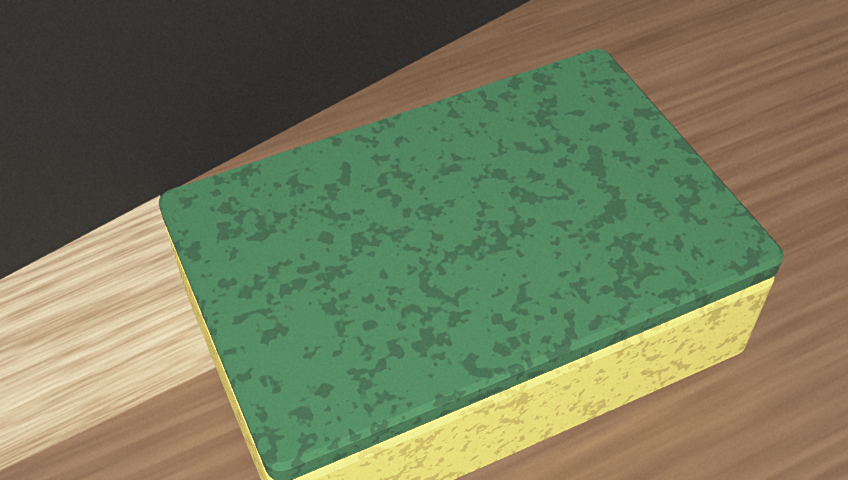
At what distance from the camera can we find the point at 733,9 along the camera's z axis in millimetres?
294

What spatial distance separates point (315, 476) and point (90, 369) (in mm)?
70

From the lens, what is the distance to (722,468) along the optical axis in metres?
0.20

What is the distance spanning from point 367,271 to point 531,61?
111 mm

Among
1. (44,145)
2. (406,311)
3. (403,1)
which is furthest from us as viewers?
(403,1)

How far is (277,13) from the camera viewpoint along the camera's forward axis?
0.778 ft

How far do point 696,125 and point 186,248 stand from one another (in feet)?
0.45

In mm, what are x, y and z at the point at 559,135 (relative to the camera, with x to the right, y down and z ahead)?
(28, -22, 215)

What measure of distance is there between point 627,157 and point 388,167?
4.9 centimetres

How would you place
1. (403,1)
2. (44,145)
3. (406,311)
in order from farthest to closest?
(403,1)
(44,145)
(406,311)

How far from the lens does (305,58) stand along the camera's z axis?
0.25 m

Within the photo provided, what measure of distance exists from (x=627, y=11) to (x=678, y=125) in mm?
46

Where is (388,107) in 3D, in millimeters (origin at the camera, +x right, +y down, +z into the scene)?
(-9, -35, 269)

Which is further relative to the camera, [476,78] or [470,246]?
[476,78]

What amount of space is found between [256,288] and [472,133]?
5.7 cm

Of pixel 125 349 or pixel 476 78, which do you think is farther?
pixel 476 78

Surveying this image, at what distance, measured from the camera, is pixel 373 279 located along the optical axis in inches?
7.54

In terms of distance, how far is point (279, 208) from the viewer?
0.664 feet

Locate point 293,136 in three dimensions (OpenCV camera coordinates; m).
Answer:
(-0.033, -0.026, 0.263)

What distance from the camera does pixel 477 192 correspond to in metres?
0.20

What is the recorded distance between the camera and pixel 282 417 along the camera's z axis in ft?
0.57

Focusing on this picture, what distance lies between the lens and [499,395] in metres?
0.18
